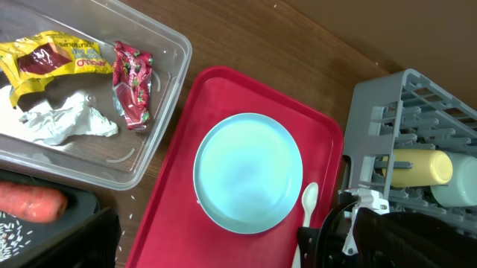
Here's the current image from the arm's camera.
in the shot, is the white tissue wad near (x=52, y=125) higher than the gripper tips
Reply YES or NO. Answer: YES
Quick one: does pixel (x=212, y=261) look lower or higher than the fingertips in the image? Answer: lower
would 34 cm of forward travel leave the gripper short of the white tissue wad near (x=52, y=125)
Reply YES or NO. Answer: NO
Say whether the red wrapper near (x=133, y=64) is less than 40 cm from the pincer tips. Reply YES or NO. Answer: YES
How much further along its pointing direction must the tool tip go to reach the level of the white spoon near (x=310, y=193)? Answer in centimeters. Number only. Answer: 26.4
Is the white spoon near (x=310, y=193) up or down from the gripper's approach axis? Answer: down
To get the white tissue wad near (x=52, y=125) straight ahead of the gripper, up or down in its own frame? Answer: down
